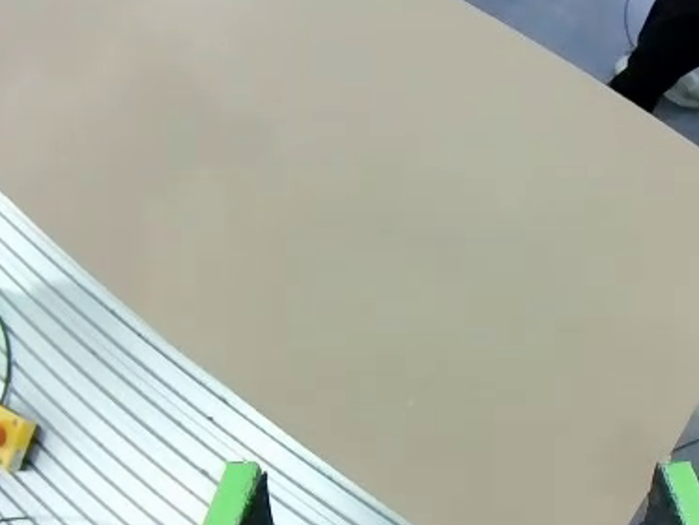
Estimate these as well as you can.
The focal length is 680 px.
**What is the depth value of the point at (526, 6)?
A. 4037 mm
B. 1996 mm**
B

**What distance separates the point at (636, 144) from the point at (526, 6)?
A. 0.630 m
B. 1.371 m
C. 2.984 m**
B

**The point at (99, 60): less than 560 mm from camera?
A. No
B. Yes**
A

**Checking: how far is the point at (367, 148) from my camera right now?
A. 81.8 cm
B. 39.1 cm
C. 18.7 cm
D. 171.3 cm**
A

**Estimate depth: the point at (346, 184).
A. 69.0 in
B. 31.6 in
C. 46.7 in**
B

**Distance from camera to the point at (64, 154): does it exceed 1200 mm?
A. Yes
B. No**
B

